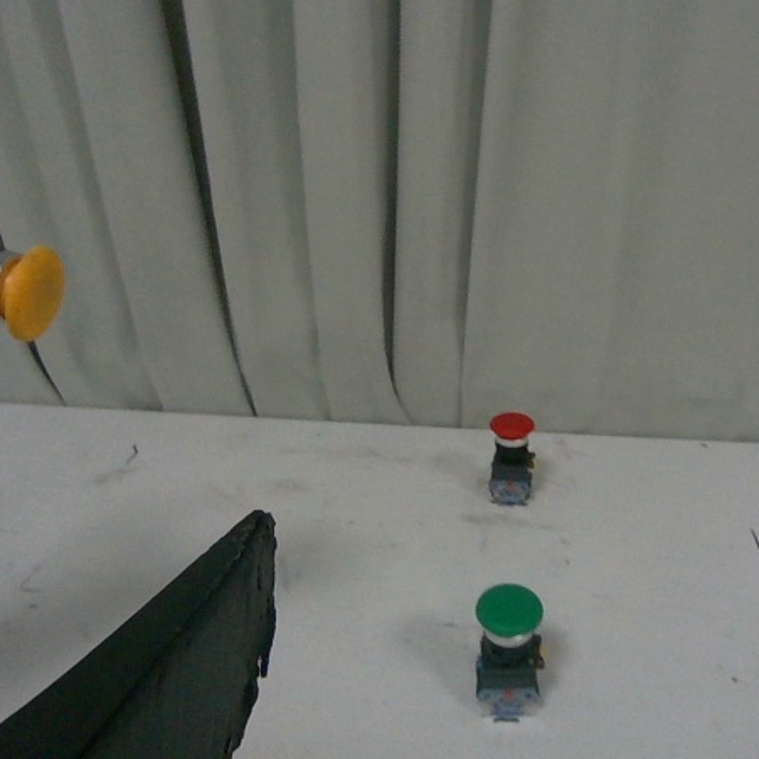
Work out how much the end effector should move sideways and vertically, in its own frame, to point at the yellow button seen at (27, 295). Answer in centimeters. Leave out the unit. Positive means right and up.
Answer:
[-18, -4]
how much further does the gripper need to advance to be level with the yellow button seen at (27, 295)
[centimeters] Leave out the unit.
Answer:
16
